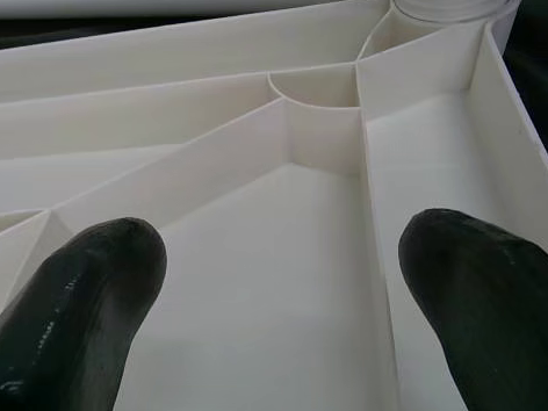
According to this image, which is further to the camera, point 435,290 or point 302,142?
point 302,142

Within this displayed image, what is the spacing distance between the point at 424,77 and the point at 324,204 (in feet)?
0.24

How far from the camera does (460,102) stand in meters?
0.21

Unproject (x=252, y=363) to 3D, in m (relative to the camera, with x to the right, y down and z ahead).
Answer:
(-0.006, 0.045, 0.135)

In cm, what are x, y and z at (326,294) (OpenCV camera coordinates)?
(1.6, 2.8, 15.3)

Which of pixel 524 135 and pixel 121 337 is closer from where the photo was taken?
pixel 121 337

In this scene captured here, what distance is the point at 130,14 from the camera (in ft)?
1.05

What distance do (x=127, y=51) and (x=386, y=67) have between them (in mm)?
114

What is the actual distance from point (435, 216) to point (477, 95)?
0.406ft

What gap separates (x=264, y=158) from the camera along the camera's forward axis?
196mm

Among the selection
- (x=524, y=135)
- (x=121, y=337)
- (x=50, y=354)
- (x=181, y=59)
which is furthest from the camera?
(x=181, y=59)

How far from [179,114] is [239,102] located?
2.8 cm

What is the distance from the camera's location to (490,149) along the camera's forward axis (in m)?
0.18

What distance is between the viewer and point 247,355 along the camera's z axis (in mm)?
137

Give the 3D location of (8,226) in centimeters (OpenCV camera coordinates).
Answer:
(-10.6, 0.9, 18.1)

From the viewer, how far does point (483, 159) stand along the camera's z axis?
0.18 meters

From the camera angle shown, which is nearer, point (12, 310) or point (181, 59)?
point (12, 310)

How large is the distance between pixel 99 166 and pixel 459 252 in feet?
0.57

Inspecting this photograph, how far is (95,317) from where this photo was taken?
0.216 ft

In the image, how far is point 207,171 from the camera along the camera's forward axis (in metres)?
0.19

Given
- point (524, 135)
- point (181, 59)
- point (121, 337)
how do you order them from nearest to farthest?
1. point (121, 337)
2. point (524, 135)
3. point (181, 59)

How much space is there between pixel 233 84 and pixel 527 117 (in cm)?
10.6

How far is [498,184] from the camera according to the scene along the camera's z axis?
170 millimetres
